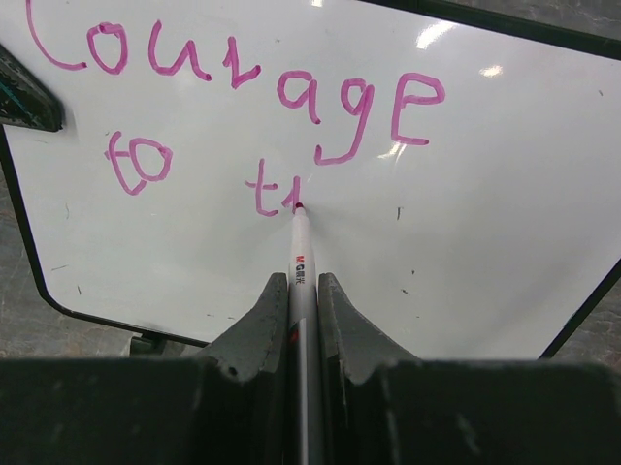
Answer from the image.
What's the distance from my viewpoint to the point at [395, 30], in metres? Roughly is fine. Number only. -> 0.15
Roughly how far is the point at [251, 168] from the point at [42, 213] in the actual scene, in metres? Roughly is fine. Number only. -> 0.12
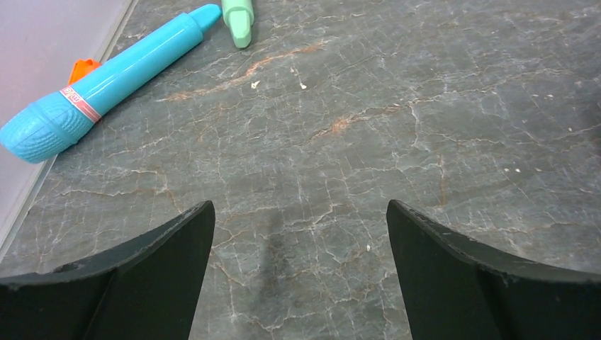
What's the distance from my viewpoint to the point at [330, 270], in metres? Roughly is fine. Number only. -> 0.21
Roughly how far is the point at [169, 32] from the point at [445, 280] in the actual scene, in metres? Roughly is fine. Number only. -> 0.33
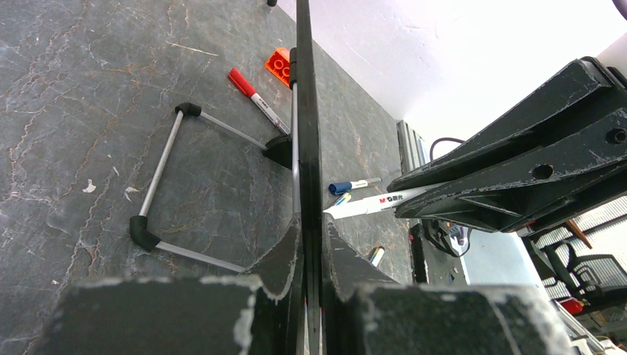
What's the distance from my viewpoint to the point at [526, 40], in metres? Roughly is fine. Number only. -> 0.68
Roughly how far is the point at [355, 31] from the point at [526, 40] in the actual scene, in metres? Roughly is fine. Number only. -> 0.37
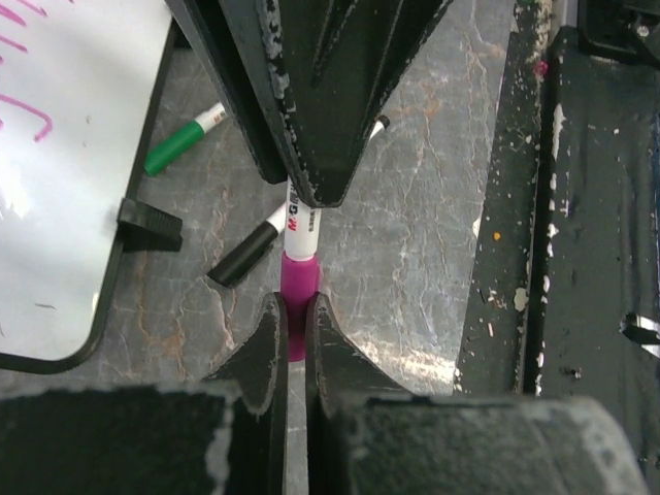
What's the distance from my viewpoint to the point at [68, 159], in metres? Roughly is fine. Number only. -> 0.20
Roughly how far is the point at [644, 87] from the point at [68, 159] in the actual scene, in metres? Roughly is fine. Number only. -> 0.35
